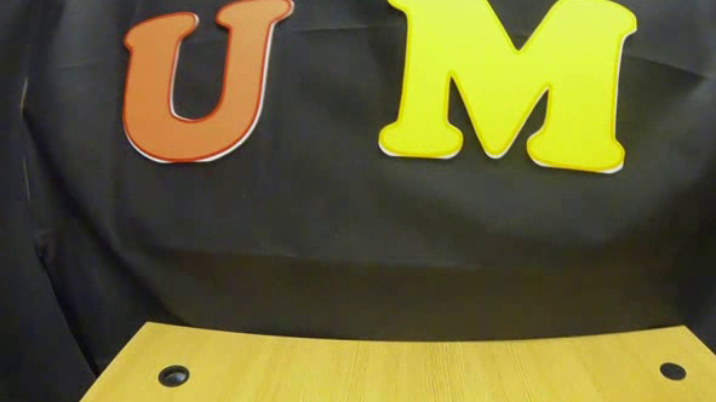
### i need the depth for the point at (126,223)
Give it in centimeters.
The point at (126,223) appears at a camera distance of 57.8 centimeters.

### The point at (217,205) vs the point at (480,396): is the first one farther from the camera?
Yes

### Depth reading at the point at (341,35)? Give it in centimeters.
The point at (341,35) sits 49.7 centimeters from the camera.

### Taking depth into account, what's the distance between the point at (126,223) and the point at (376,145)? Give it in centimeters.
The vector from the point at (126,223) to the point at (376,145) has a length of 44.0 centimeters.

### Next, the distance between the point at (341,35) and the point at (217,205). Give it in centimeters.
The estimated distance from the point at (217,205) to the point at (341,35) is 32.3 centimeters.

